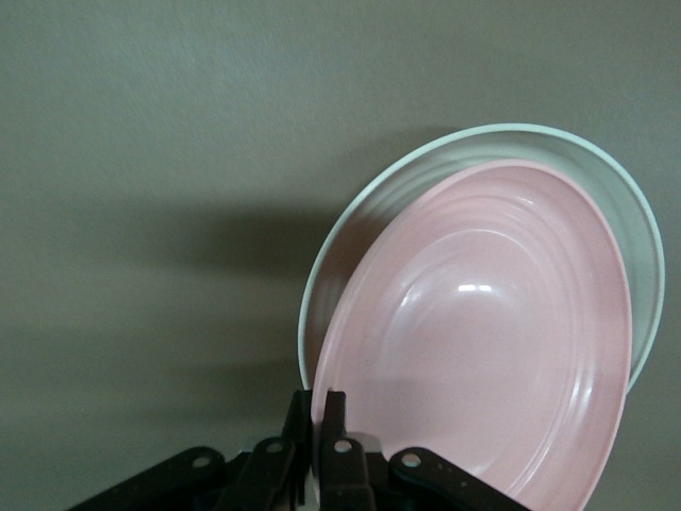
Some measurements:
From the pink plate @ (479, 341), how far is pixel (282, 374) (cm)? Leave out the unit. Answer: 10.1
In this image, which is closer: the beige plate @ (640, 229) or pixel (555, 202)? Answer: pixel (555, 202)
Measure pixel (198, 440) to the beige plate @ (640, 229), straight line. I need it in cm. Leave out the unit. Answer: 26.4
